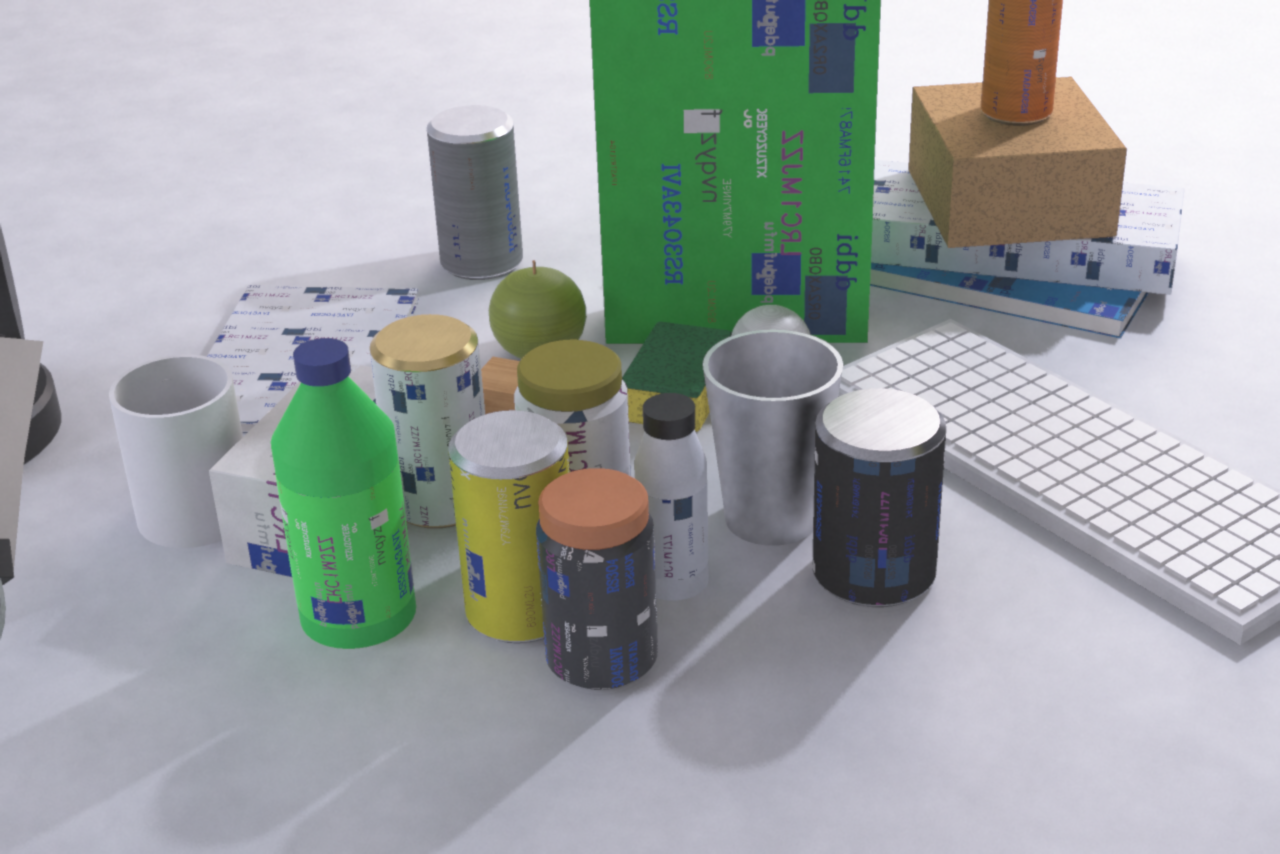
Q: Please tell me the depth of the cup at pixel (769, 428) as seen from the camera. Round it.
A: 42 in.
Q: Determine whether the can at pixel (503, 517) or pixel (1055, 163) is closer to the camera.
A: The can at pixel (503, 517).
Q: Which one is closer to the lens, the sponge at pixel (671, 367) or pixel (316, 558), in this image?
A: Pixel (316, 558).
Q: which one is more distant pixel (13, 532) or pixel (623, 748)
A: Pixel (623, 748).
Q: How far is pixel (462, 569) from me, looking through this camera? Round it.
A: 41 in.
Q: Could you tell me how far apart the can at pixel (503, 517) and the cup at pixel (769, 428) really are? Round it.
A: 7 in.
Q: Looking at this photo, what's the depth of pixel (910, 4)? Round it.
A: 76 in.
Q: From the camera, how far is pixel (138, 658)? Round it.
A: 42 in.
